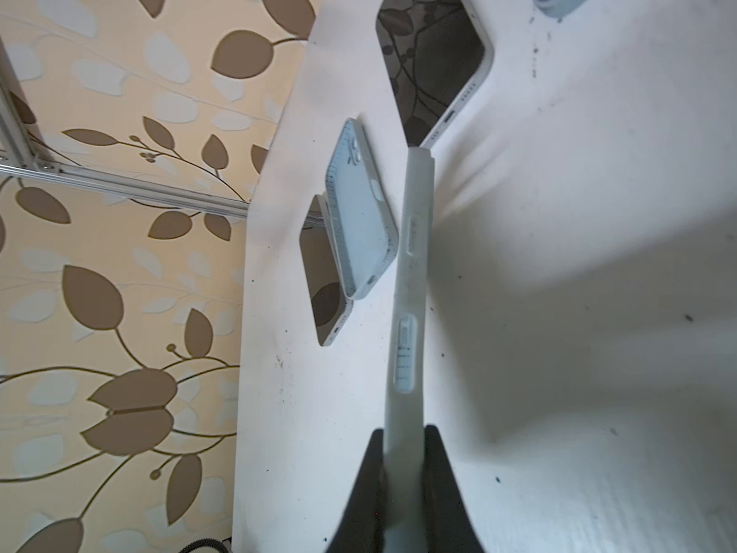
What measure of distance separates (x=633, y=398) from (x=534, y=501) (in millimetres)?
56

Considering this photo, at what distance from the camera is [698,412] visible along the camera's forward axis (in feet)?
0.250

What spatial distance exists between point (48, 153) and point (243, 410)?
0.654 metres

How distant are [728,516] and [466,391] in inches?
3.58

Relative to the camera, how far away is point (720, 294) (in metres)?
0.074

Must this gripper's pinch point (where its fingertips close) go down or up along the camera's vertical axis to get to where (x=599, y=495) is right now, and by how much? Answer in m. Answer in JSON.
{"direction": "down", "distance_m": 0.020}

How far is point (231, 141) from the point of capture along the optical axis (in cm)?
72.0

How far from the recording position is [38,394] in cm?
64.7

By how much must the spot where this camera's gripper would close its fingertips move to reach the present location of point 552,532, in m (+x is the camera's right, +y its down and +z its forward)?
(0.058, 0.040, 0.014)

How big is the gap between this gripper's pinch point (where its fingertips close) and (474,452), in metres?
0.070

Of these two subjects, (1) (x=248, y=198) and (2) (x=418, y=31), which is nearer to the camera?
(2) (x=418, y=31)

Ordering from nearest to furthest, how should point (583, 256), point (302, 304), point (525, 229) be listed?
point (583, 256) < point (525, 229) < point (302, 304)

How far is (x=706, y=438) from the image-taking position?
0.244 ft

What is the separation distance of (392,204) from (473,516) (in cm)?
17.9

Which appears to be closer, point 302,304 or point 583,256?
point 583,256

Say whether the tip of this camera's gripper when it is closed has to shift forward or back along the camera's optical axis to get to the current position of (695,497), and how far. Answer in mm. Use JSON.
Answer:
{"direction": "back", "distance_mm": 19}

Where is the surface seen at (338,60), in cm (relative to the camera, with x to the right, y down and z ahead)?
(-3.3, -23.7, 36.3)

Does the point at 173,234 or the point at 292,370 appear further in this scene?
the point at 173,234

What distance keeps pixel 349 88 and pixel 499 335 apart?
291 mm

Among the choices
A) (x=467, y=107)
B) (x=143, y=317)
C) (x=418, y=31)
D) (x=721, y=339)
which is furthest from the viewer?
(x=143, y=317)

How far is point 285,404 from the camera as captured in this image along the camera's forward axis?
413 mm

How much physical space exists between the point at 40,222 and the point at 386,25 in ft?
2.808

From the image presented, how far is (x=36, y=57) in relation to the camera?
0.550 metres

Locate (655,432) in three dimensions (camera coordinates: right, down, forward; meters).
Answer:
(0.086, 0.044, 0.084)

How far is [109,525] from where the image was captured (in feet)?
2.060

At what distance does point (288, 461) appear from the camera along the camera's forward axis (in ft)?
1.255

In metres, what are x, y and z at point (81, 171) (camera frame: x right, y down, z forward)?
(-0.639, -0.223, 0.775)
